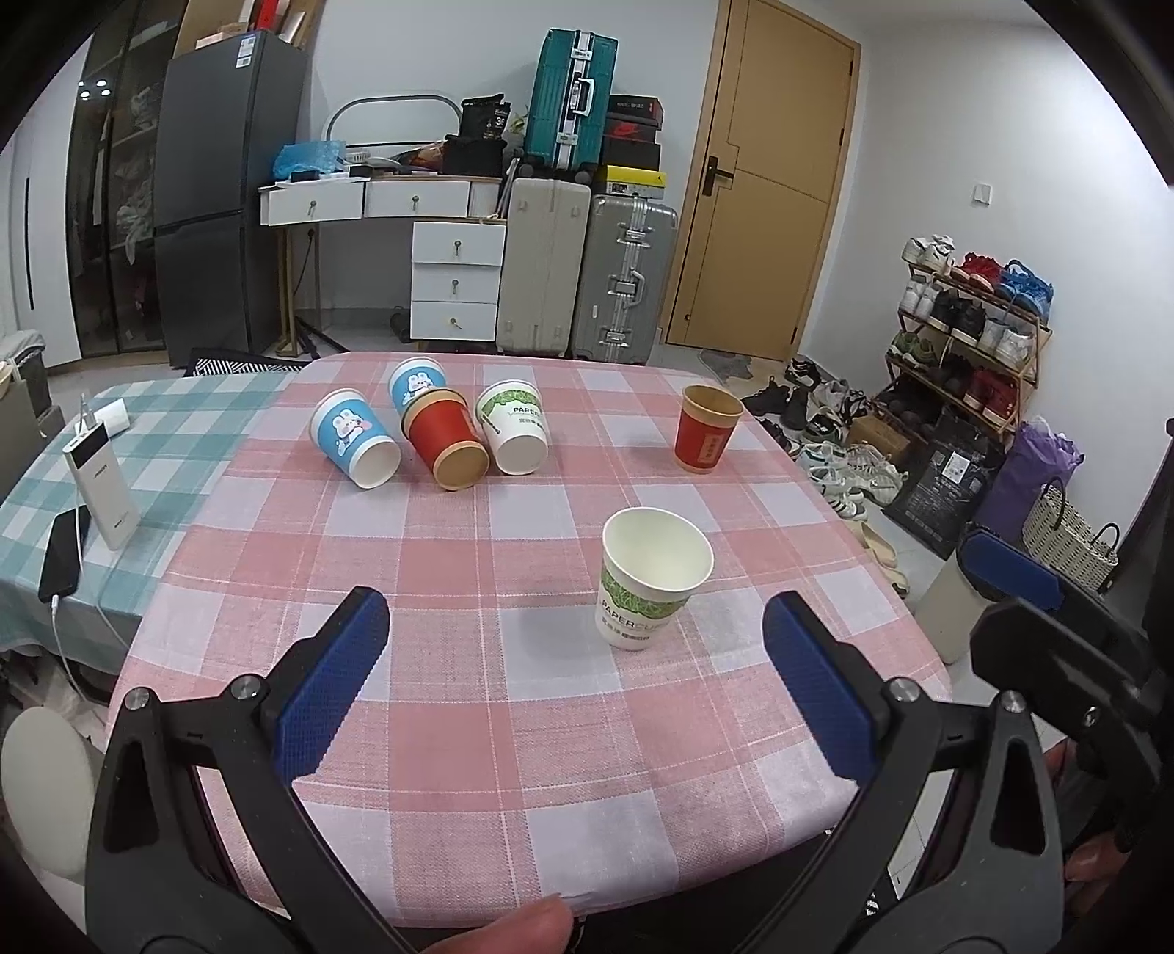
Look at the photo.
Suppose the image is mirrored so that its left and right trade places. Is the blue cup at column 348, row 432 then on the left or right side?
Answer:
right
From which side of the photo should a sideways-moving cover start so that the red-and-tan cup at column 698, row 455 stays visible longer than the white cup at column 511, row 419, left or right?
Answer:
left
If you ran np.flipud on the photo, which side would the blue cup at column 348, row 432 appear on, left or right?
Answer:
left
